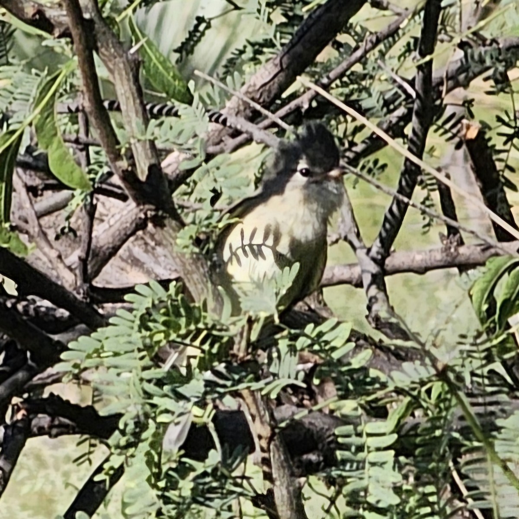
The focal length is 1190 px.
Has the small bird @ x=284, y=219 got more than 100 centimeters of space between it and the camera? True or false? False
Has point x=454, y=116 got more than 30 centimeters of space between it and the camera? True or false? True
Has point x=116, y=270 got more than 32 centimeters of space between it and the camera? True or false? True
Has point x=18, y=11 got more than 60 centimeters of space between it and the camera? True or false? False
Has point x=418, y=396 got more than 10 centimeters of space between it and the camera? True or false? True
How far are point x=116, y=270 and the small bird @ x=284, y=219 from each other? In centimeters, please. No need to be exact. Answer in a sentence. Between point x=116, y=270 and the small bird @ x=284, y=219, the distance is 10 centimeters.
